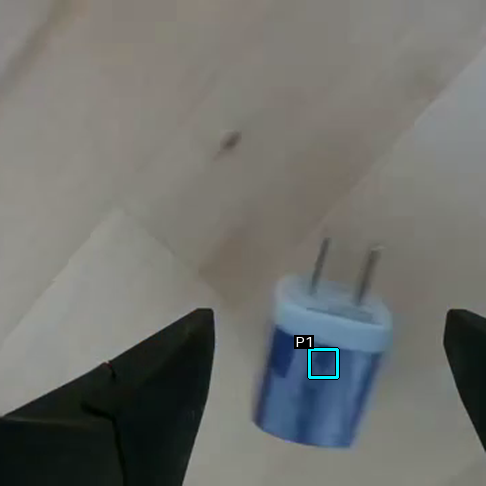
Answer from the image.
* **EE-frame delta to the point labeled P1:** 0.1 inches to the left, 0.1 inches down and 0.5 inches back
